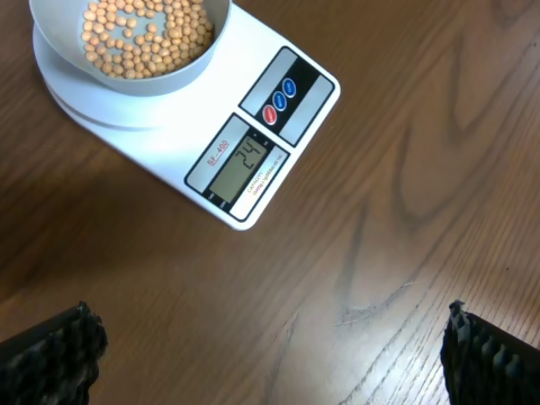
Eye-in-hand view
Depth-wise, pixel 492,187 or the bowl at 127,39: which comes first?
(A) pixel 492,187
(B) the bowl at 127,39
B
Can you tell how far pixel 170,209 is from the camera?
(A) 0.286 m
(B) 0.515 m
A
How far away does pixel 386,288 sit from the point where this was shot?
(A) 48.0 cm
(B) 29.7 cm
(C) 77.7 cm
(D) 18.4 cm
B
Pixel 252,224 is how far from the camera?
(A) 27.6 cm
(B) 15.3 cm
A
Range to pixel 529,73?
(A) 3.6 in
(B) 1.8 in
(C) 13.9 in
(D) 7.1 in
C
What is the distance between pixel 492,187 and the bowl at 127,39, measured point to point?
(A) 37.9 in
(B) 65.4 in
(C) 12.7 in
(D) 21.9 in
C
